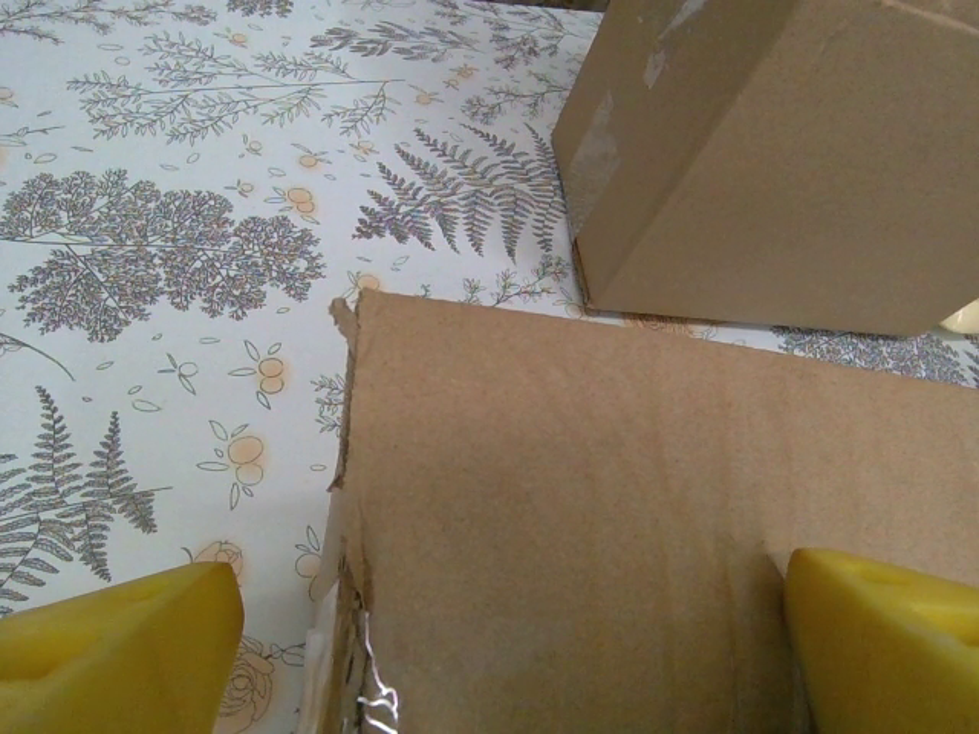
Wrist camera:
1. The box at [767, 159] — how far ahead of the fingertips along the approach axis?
Roughly 16.9 cm.
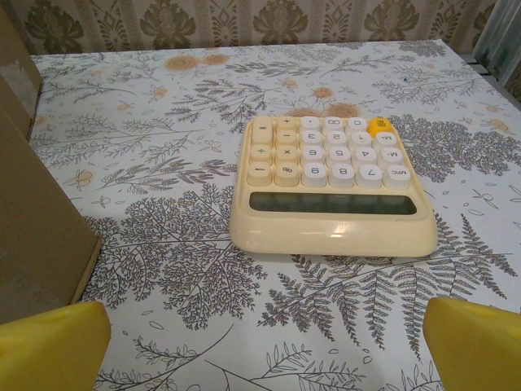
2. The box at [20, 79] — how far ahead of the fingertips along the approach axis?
Roughly 24.1 cm.
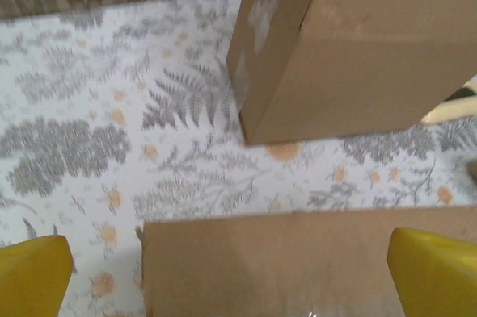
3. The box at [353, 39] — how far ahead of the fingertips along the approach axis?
Roughly 17.6 cm.
